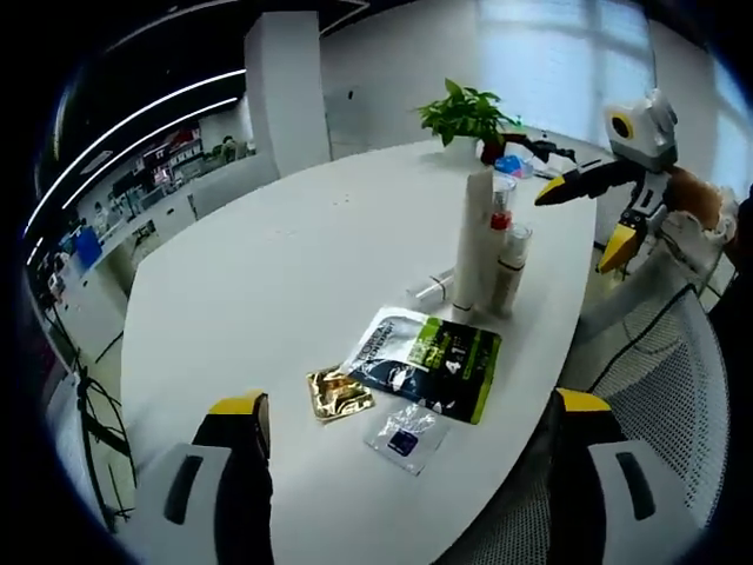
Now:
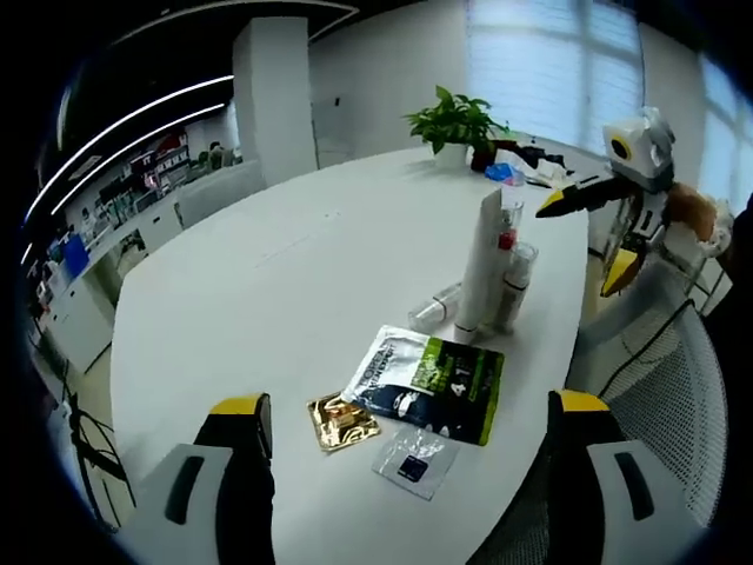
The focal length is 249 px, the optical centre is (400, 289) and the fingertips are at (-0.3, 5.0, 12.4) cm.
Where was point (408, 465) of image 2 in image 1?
[399, 438]
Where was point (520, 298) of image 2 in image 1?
[517, 279]
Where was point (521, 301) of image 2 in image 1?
[518, 283]
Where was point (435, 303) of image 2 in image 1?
[435, 284]
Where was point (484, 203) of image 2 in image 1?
[469, 179]
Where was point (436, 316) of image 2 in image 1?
[435, 297]
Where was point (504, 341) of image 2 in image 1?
[501, 323]
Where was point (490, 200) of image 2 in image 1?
[476, 178]
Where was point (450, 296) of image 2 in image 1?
[449, 278]
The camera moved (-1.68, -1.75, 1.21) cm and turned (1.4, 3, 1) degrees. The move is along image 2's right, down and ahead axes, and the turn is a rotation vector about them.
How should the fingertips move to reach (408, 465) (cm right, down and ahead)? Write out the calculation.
Match in image 1: (399, 438)
Lens distortion: too large to triangulate
Depth ≈ 18.9 cm
Right of the camera ≈ 0.8 cm
Down from the camera ≈ 16.3 cm
From the fingertips = (right, down, depth) − fingertips = (0.8, 16.3, 18.9) − (-0.3, 5.0, 12.4) = (1.1, 11.3, 6.5) cm
If I closed now, would that point be between the fingertips? no
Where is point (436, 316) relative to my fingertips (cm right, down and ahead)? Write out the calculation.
Match in image 1: (435, 297)
Lens distortion: small
Without the rotation = (435, 297) rotated by (-1.4, -3, -1) degrees = (422, 303)
Parallax in x = 422 − 436 = -14 px
Pixels from centre = 422 − 400 = 22 px
Depth = (focal length × move right − pixels from centre × move ahead) ÷ parallax = (249 × (-1.68) − 22 × 1.21) ÷ (-14) = (-418.32 − 26.62) ÷ (-14) = -444.94 ÷ (-14) = 31.8 cm
Right of the camera = (x − centre x) × depth ÷ focal length = (436 − 400) × 31.8 ÷ 249 = 4.6 cm
Down from the camera = (y − centre y) × depth ÷ focal length = (316 − 289) × 31.8 ÷ 249 = 3.4 cm
From the fingertips = (right, down, depth) − fingertips = (4.6, 3.4, 31.8) − (-0.3, 5.0, 12.4) = (4.9, -1.6, 19.4) cm
If I closed now, would that point be between the fingertips? no
